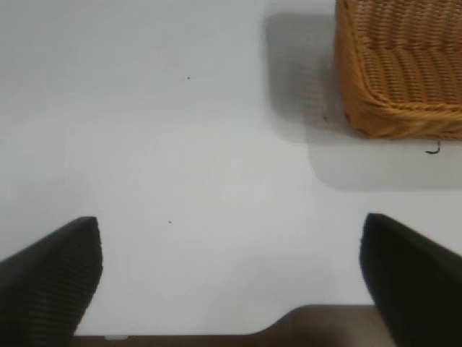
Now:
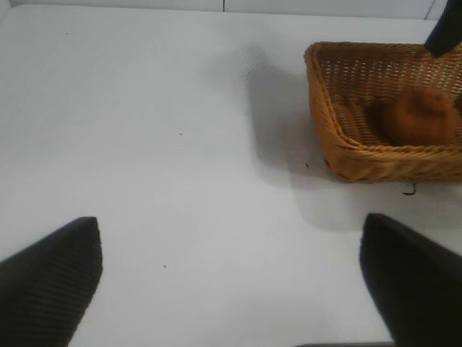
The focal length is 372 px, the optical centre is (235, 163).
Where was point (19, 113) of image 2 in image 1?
[14, 47]
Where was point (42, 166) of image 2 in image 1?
[40, 108]
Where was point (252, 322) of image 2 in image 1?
[257, 283]
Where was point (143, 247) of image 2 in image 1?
[147, 201]
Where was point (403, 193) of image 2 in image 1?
[426, 151]
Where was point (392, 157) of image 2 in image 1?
[423, 116]
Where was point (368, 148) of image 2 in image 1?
[397, 105]
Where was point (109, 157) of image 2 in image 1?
[111, 101]
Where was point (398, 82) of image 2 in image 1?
[437, 24]
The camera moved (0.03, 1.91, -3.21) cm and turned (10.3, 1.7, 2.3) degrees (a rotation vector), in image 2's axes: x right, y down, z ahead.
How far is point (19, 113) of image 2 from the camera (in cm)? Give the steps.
Match in image 1: (14, 47)
Lens distortion: small
With the camera's turn undone = (14, 47) rotated by (-10.3, -1.7, -2.3) degrees = (4, 125)
Parallax in x = 4 - 19 = -15 px
Pixels from centre = 4 - 235 = -231 px
Depth = (focal length · move right - pixels from centre · move ahead) / parallax = (372 · 0.03 - (-231) · (-3.21)) / (-15) = (11.16 - 741.51) / (-15) = -730.35 / (-15) = 48.7 cm
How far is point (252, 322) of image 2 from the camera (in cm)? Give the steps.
Match in image 1: (257, 283)
Lens distortion: small
With the camera's turn undone = (257, 283) rotated by (-10.3, -1.7, -2.3) degrees = (254, 361)
Parallax in y = 361 - 322 = 39 px
Pixels from centre = 361 - 163 = 198 px
Depth = (focal length · move down - pixels from centre · move ahead) / parallax = (372 · 1.91 - 198 · (-3.21)) / 39 = (710.52 - (-635.58)) / 39 = 1346.1 / 39 = 34.5 cm
